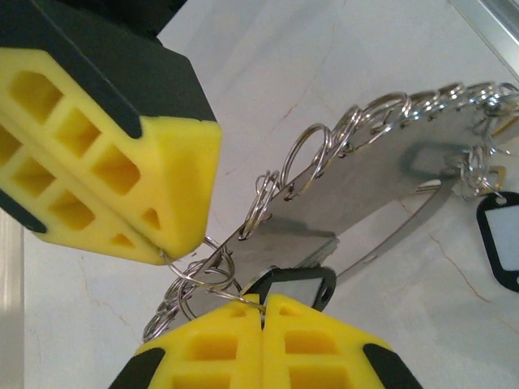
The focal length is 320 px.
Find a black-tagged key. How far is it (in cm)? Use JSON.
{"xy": [498, 212], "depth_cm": 15.5}
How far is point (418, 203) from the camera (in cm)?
17.9
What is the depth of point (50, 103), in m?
0.077
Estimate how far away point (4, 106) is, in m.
0.073
